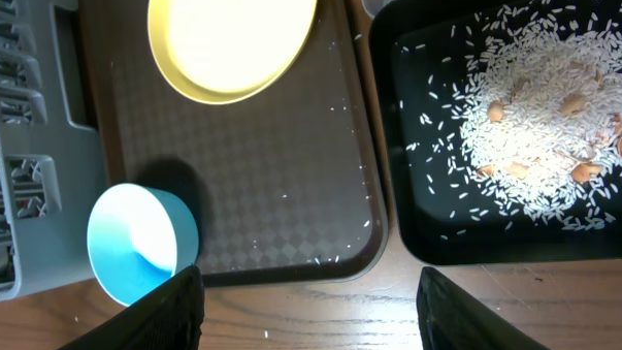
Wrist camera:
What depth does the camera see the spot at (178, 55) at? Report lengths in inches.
13.4 inches

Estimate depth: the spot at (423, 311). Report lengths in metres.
0.087 metres

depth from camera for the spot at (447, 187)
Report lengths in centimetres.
25.6 centimetres

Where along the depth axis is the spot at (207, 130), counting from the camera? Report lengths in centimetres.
33.6 centimetres

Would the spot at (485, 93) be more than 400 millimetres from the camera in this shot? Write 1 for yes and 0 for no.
0

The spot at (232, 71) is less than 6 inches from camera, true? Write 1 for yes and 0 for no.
0

